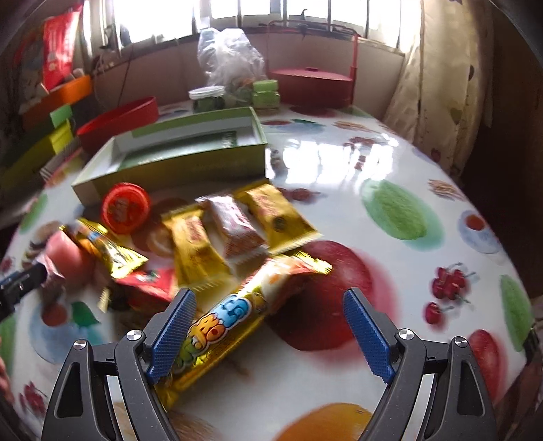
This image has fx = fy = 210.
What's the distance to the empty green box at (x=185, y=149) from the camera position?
Around 11.1 in
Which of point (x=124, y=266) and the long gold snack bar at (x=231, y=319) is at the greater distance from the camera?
Point (x=124, y=266)
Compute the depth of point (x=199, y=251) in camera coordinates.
Around 5.3 in
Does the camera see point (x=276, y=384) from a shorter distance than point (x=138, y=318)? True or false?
True
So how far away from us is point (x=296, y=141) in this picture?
Around 11.5 in
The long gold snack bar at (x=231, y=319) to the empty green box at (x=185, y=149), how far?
Around 10.2 in
